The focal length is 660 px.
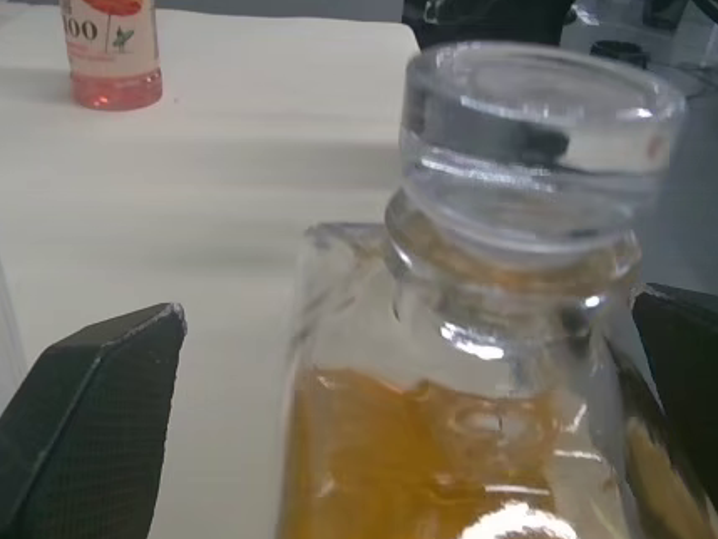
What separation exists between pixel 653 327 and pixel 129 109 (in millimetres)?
426

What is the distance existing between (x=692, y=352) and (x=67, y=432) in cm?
7.3

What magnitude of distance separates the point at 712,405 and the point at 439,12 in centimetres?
14.0

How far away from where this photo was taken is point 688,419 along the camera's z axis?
0.273ft

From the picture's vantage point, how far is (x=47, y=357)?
7.1 cm

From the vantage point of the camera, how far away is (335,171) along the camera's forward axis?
1.292ft

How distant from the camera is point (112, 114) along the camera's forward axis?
0.44 m

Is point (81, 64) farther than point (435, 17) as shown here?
Yes

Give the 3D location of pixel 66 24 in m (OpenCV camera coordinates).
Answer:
(-0.195, -0.163, 0.429)

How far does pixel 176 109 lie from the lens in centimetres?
45.6

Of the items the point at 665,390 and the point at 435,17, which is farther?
the point at 435,17

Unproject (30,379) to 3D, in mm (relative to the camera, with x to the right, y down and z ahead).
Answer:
(-34, 11, 68)

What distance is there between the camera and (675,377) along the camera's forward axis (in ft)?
0.29

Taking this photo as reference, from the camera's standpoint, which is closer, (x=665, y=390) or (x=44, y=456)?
(x=44, y=456)

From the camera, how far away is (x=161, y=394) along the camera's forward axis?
0.291 feet

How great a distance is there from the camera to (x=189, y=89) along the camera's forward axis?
492 mm
